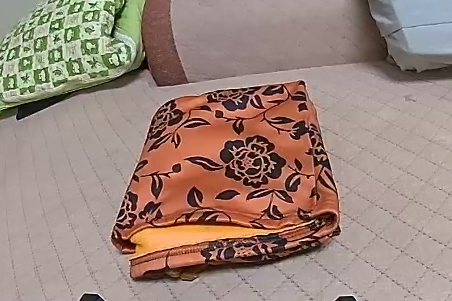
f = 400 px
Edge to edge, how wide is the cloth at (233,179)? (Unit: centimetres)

I'd say 24.7 centimetres.

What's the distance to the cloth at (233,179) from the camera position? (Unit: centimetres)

Estimated at 46.2 centimetres.

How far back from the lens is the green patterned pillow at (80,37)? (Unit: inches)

I'd say 32.9 inches.

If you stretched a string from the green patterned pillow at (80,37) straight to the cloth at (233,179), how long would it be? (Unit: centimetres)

The distance is about 59.4 centimetres.

